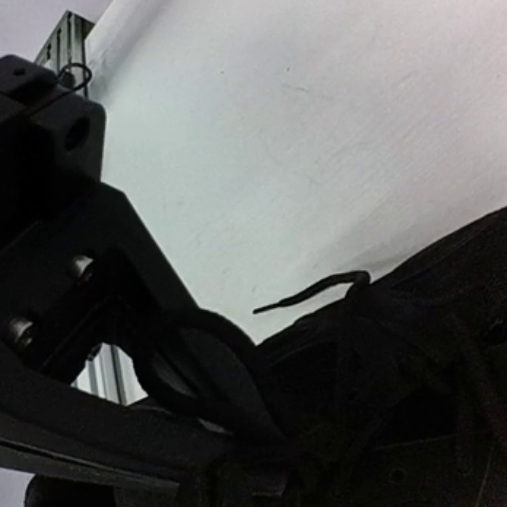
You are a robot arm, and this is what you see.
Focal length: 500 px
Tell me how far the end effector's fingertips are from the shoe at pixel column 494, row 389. 2.5 in
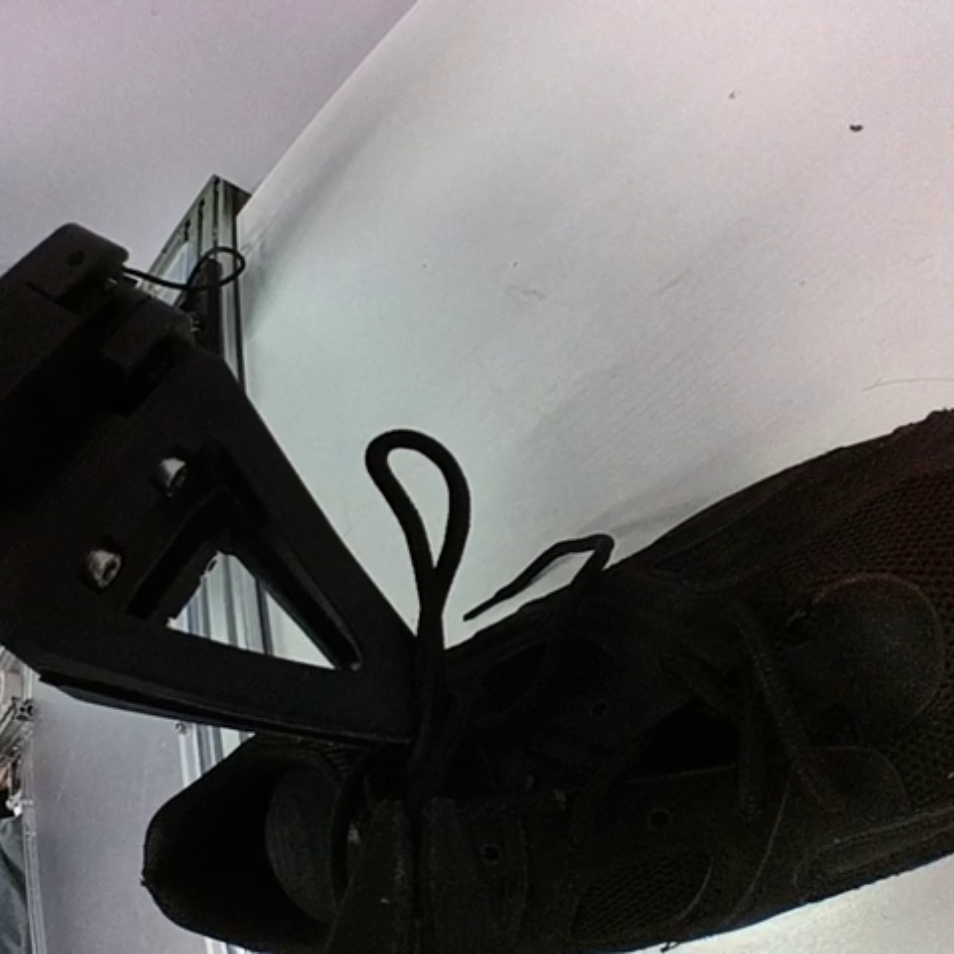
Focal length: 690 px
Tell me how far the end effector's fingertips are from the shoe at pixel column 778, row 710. 2.3 in
